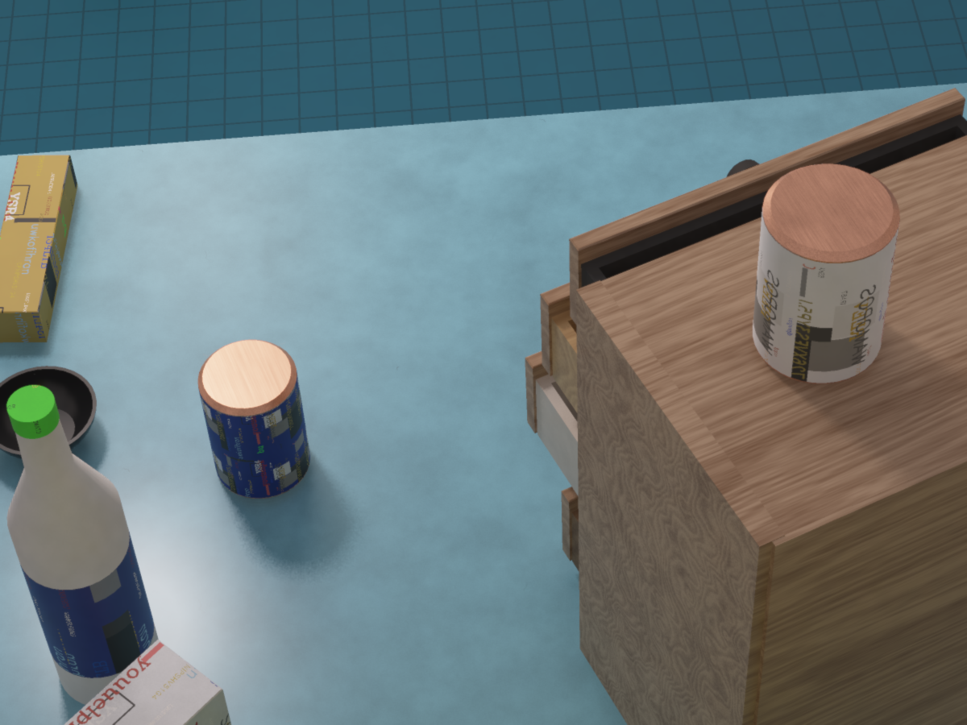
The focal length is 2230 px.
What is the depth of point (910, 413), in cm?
125.5
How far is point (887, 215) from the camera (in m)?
1.203
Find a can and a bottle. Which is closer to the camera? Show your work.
Can: at (255, 418), depth ~ 164.2 cm
Bottle: at (75, 553), depth ~ 146.4 cm
Comparison: 146.4 < 164.2
Answer: bottle
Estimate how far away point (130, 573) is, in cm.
152.3
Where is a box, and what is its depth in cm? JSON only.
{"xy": [34, 245], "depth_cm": 185.2}
